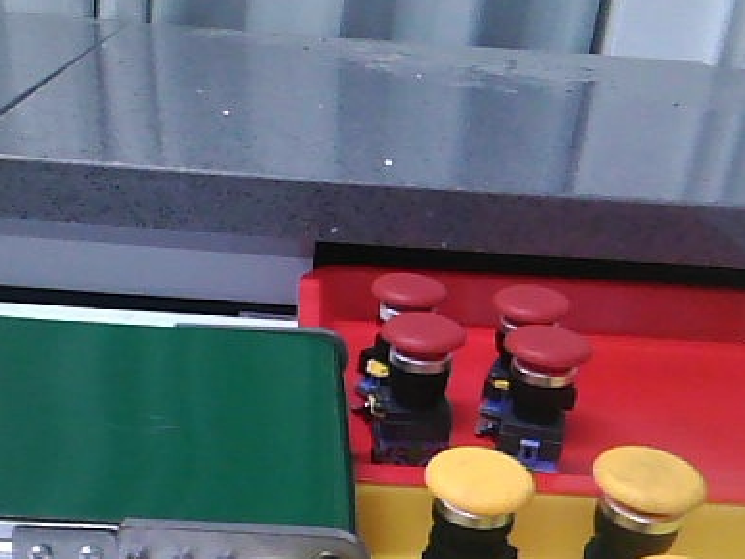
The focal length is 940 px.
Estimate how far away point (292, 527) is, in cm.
30.4
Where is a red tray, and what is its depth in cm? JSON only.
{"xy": [740, 381], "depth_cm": 57.0}
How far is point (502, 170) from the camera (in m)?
0.613
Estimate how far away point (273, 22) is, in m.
1.155
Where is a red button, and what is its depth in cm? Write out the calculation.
Pixel: (429, 337)
Edges: (384, 337), (463, 337)
Apparent size = 463 - 384 = 79 px
Actual size: about 3.5 cm
Distance from the camera = focal length * actual size / apparent size = 940 * 3.5 / 79 = 41.6 cm
